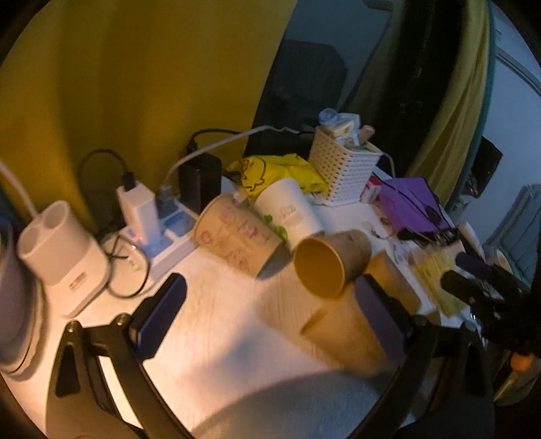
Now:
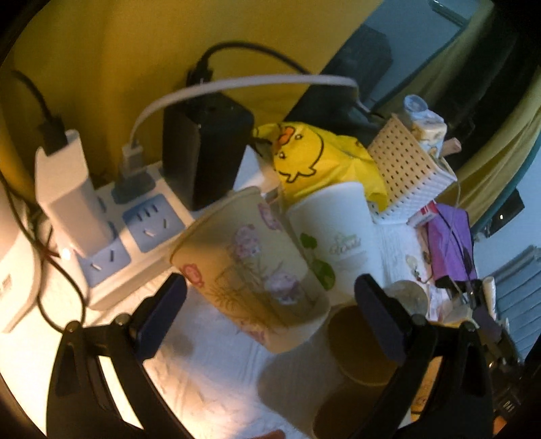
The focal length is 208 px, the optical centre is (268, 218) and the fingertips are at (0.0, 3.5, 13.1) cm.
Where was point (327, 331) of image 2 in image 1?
[294, 268]
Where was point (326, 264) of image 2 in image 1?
[281, 227]
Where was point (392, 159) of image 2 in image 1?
[323, 158]
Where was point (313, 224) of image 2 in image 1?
[268, 208]
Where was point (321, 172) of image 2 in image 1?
[266, 179]
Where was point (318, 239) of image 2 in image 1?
[272, 214]
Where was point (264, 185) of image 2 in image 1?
[239, 197]
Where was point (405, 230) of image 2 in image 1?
[359, 206]
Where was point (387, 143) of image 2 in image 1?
[318, 149]
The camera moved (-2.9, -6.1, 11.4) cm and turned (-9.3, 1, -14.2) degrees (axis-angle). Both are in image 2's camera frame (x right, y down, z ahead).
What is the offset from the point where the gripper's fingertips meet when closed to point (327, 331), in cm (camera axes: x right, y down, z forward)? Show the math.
Match in image 1: (294, 268)
Lens distortion: too large to triangulate
Estimated depth ≈ 14.9 cm
Right of the camera ≈ 4.8 cm
Down from the camera ≈ 9.3 cm
From the fingertips = (right, down, depth) - fingertips = (4.8, 9.3, 14.9) - (0.0, 3.5, 13.1) = (4.8, 5.8, 1.8) cm
If I closed now, would that point be between the fingertips? no
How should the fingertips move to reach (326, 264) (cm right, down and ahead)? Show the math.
Match in image 1: (281, 227)
Lens distortion: small
Corrected for the turn = (281, 227) rotated by (9.3, -1, 14.2) degrees = (279, 196)
Shift in y = 196 - 264 = -68 px
Pixels from centre = 196 - 218 = -22 px
Depth = (focal length * move down - pixels from centre * move ahead) / shift = (208 * (-6.1) - (-22) * 11.4) / (-68) = (-1268.8 - (-250.8)) / (-68) = -1018 / (-68) = 15.0 cm
Right of the camera = (x - centre x) * depth / focal length = (326 - 268) * 15.0 / 208 = 4.2 cm
Down from the camera = (y - centre y) * depth / focal length = (264 - 218) * 15.0 / 208 = 3.3 cm
From the fingertips = (right, down, depth) - fingertips = (4.2, 3.3, 15.0) - (0.0, 3.5, 13.1) = (4.2, -0.2, 1.9) cm
If I closed now, would that point be between the fingertips? no
